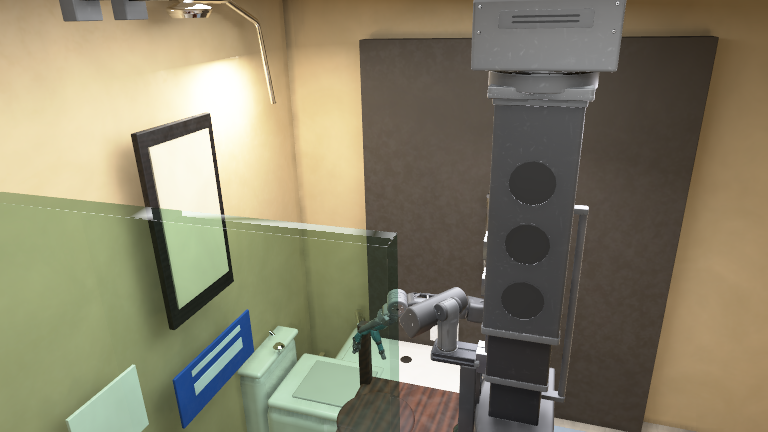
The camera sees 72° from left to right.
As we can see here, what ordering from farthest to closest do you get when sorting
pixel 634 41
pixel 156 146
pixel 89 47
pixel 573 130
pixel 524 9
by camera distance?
1. pixel 634 41
2. pixel 156 146
3. pixel 89 47
4. pixel 573 130
5. pixel 524 9

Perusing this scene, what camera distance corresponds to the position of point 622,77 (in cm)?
249.5

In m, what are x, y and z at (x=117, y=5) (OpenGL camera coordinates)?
(-0.606, 0.479, -1.194)

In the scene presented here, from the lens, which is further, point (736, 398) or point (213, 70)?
point (736, 398)

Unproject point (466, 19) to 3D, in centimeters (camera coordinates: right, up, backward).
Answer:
(42.9, 102.1, -272.9)

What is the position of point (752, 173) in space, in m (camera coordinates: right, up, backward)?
(1.808, 0.208, -2.576)

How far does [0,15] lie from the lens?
150.5 centimetres

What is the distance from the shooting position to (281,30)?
118.72 inches

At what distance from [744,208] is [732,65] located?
2.354 ft

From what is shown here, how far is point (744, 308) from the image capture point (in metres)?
2.81

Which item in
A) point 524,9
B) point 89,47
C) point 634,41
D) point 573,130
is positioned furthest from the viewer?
point 634,41

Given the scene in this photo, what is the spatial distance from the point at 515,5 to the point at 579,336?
2614 millimetres

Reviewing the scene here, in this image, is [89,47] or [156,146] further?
[156,146]

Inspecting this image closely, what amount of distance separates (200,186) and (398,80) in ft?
3.97

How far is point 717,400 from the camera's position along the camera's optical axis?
9.971ft

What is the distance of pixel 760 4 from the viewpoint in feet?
7.66

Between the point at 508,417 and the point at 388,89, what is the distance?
206.5 cm

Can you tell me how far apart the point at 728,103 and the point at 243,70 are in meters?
2.38

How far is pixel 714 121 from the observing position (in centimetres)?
254.8

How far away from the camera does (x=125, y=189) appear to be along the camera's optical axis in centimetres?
200.9

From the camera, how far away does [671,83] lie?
2442mm

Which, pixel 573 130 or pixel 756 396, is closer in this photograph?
pixel 573 130

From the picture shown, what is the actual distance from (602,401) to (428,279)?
1261 mm
